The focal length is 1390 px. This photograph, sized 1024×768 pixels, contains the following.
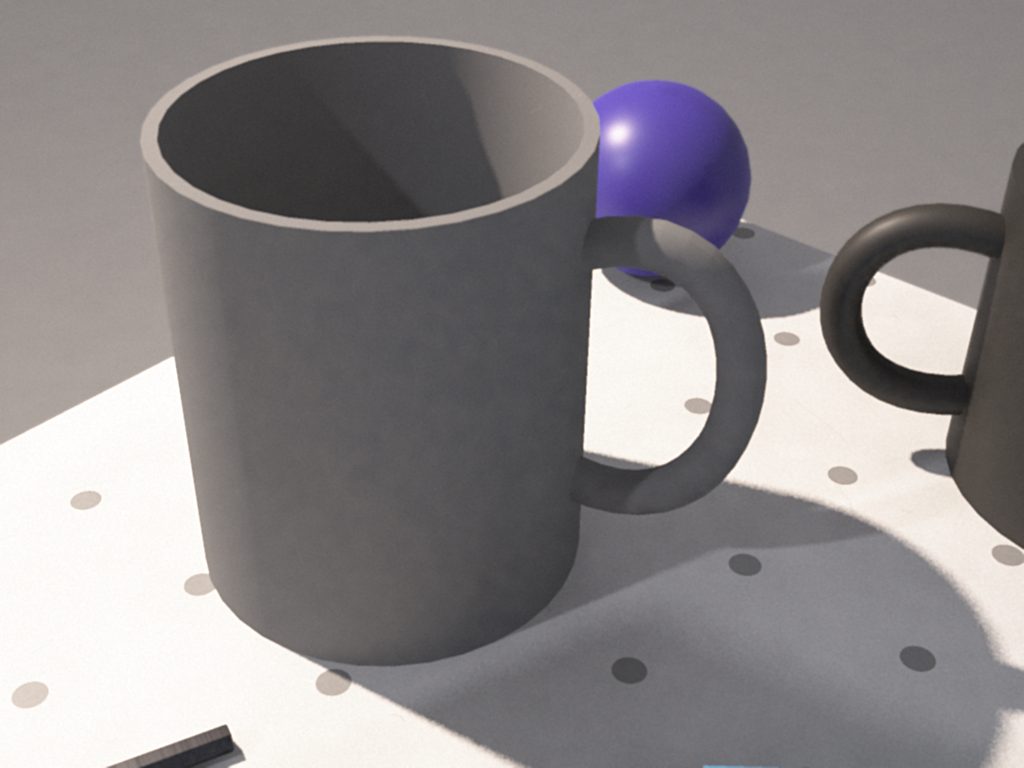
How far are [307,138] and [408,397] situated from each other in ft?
0.273

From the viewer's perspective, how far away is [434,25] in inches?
122.07

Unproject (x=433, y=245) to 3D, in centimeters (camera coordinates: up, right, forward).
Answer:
(2.3, -1.3, 23.2)

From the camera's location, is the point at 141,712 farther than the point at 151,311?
No

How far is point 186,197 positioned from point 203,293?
0.74 inches

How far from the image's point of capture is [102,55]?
115.68 inches

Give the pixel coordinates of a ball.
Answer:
[671, 160]

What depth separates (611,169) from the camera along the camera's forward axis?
1.256 feet

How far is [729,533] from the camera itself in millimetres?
323

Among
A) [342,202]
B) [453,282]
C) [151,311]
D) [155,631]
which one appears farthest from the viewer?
[151,311]

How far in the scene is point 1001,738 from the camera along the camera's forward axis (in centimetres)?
27.4

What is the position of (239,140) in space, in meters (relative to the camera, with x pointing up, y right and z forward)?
(0.051, -0.058, 0.294)

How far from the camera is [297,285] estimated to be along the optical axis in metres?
0.236

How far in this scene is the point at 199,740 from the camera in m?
0.265

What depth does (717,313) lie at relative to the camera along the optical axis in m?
0.260

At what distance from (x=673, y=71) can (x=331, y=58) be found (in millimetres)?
2697

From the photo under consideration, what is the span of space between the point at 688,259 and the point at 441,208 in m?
0.080

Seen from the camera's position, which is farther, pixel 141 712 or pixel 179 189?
pixel 141 712
